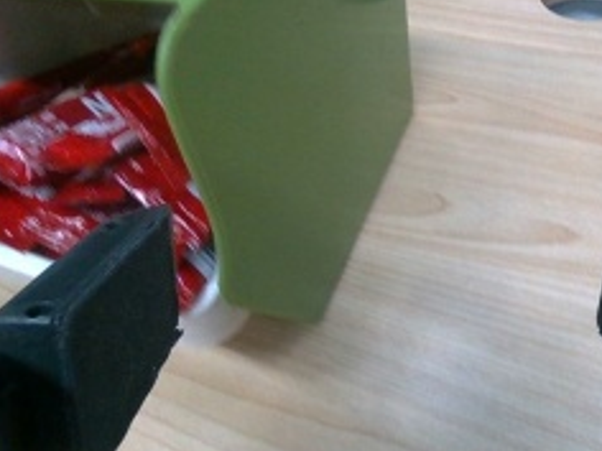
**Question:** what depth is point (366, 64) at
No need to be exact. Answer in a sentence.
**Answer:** I'd say 0.19 m.

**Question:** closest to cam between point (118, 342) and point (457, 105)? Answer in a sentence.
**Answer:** The nearer one is point (118, 342).

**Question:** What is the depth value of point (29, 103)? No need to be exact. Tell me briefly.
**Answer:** Somewhere near 0.19 m.

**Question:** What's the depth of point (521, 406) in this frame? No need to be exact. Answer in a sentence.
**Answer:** It's roughly 0.17 m from the lens.

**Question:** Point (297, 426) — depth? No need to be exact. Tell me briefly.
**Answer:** Looks like 0.18 m.

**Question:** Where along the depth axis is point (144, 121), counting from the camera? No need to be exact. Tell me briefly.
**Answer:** Looks like 0.18 m.

